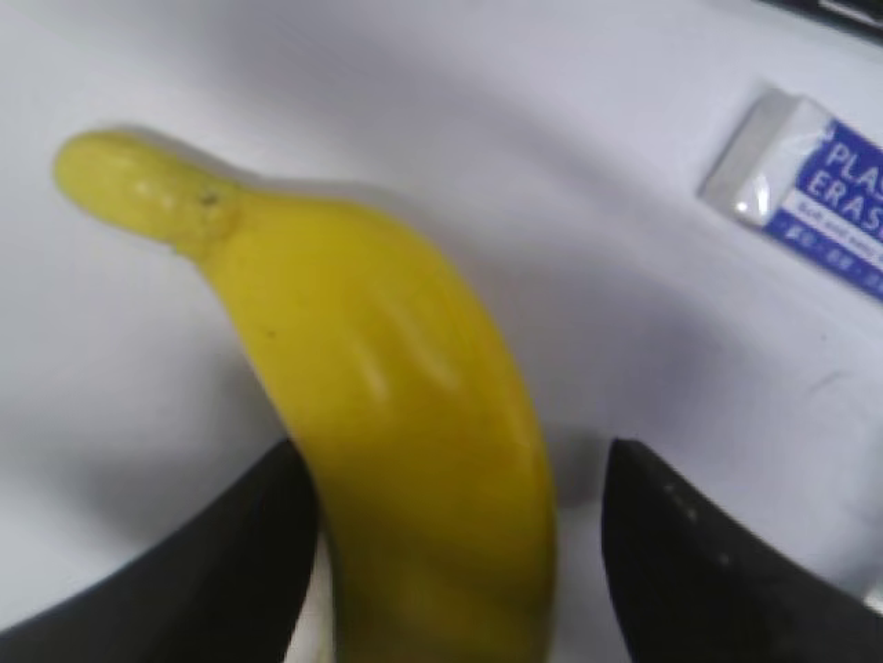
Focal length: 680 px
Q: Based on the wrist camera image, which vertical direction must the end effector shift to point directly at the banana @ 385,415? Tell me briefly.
Head up to aim at the banana @ 385,415.
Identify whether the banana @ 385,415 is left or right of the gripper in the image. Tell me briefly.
For the banana @ 385,415, it's left.
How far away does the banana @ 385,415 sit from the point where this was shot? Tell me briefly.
Around 10 cm.
